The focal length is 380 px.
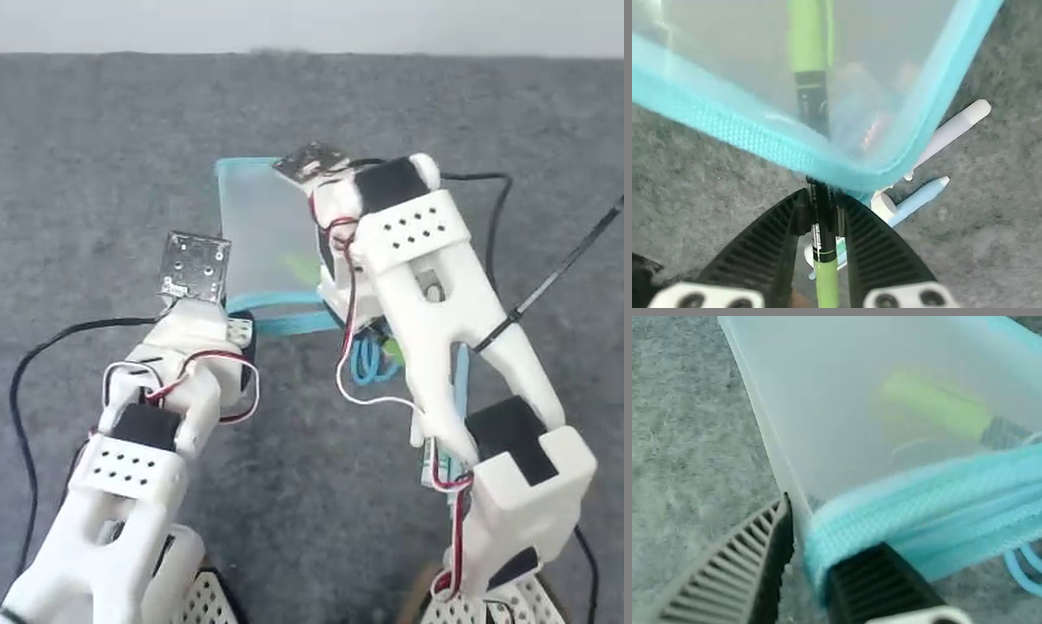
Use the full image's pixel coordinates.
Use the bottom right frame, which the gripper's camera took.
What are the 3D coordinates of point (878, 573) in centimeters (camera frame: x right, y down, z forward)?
(1.0, 2.5, 9.4)

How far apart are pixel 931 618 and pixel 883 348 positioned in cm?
17.0

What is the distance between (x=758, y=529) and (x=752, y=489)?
0.238 feet

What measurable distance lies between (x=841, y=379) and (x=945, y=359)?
61mm

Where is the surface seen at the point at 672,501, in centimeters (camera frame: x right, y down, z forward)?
(-7.7, 1.5, 18.2)

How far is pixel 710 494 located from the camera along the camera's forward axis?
183 millimetres

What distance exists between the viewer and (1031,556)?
0.171 metres

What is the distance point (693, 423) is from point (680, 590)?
0.414ft

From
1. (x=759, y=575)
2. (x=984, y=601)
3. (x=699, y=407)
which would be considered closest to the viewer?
(x=759, y=575)

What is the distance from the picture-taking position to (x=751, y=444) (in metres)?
0.191

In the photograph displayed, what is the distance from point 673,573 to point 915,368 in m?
0.158

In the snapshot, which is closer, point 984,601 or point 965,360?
point 984,601

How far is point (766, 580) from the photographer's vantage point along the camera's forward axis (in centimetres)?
9.4

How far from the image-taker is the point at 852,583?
0.092 meters

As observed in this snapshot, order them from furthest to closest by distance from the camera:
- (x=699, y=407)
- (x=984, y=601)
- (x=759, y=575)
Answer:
(x=699, y=407) > (x=984, y=601) > (x=759, y=575)

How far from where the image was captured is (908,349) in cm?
21.6

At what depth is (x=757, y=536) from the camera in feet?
0.359

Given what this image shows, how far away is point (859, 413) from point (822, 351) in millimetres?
45

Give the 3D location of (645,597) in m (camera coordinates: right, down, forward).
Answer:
(-0.083, 0.055, 0.168)

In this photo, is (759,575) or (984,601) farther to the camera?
(984,601)

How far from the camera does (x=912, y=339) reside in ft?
0.722

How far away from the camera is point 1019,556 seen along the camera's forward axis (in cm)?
17.3

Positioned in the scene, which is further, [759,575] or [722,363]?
[722,363]
